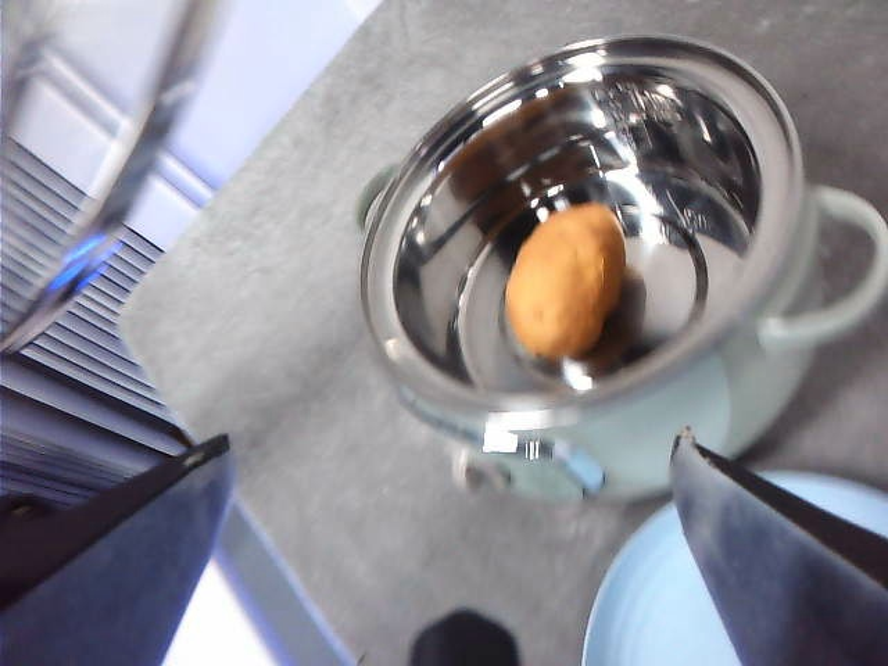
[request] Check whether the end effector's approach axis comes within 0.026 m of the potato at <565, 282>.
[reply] no
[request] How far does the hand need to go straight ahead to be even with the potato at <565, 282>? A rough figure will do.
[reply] 0.21 m
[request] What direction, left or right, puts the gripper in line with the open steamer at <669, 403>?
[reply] right
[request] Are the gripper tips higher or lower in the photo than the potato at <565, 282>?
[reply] lower
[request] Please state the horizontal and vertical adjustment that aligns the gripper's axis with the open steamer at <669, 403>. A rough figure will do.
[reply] 0.09 m right, then 0.05 m down
